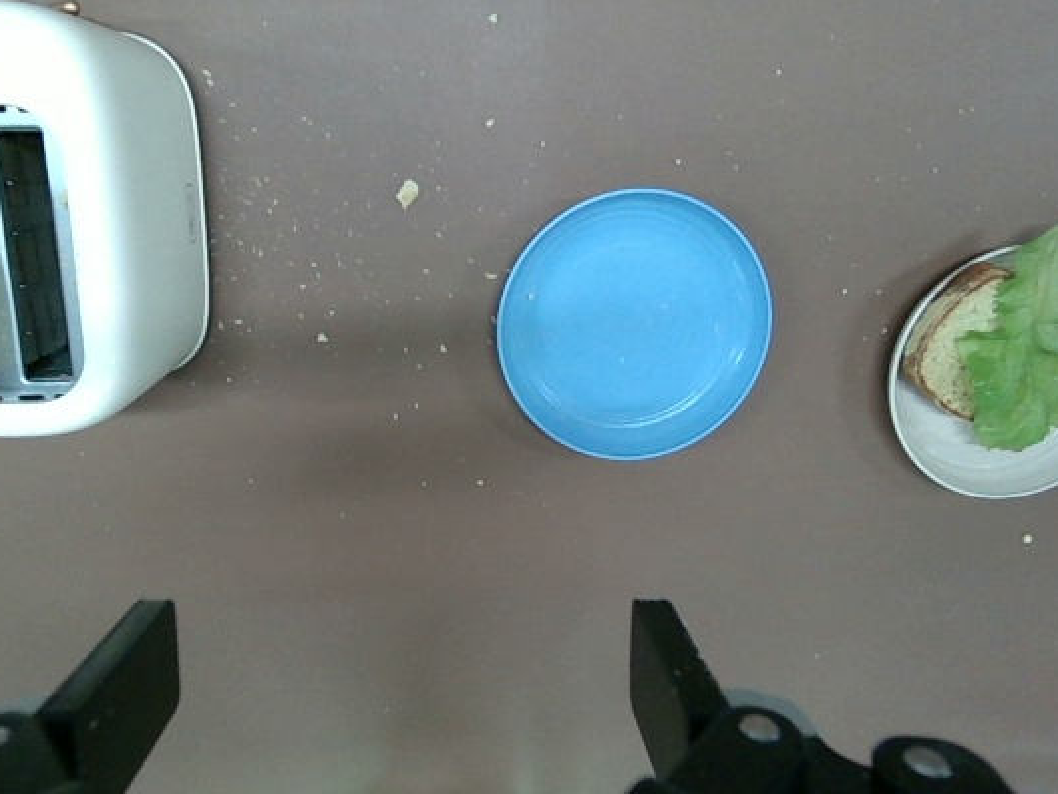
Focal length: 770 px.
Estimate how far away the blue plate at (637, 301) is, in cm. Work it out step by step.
Actual size ≈ 19.9 cm
Opposite edges: (498, 324), (770, 324)
Size in pixels = 770 − 498 = 272 px
Distance from the camera = focal length × actual size ÷ size in pixels = 770 × 19.9 ÷ 272 = 56.3 cm
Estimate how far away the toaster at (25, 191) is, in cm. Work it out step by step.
Actual size ≈ 21.6 cm
Opposite edges: (7, 1), (50, 433)
Size in pixels = √((50 − 7)² + (433 − 1)²) = 434 px
Distance from the camera = focal length × actual size ÷ size in pixels = 770 × 21.6 ÷ 434 = 38.3 cm
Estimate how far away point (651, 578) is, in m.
0.621
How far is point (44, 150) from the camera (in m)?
0.413
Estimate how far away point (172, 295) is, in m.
0.466
